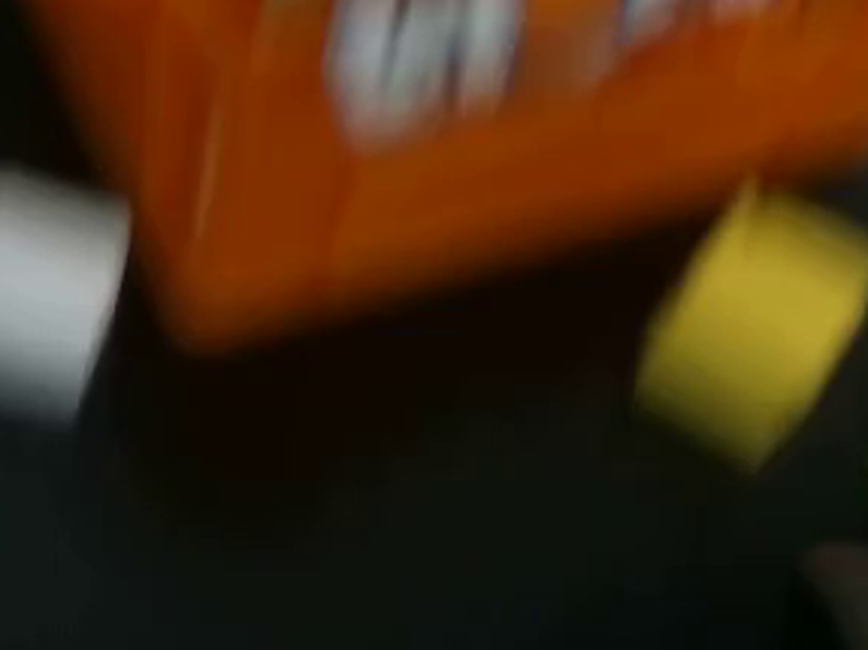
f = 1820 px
> Estimate the yellow cube located at (751,340)'s real width, not how big it looks in the image. Answer in centimeters.
Something like 4 centimetres.
> What's the camera's distance to the yellow cube located at (751,340) (centimeters)?
That's 46 centimetres.
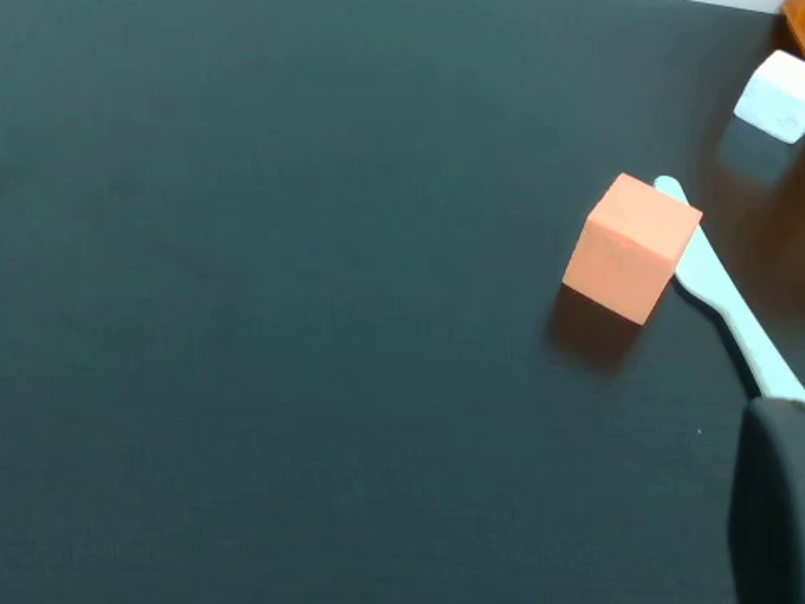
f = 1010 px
> Estimate the small orange block's real width, not how big it looks in the image. Answer in centimeters.
Something like 4 centimetres.
> What's the camera's distance to the small orange block (centimeters)?
That's 40 centimetres.
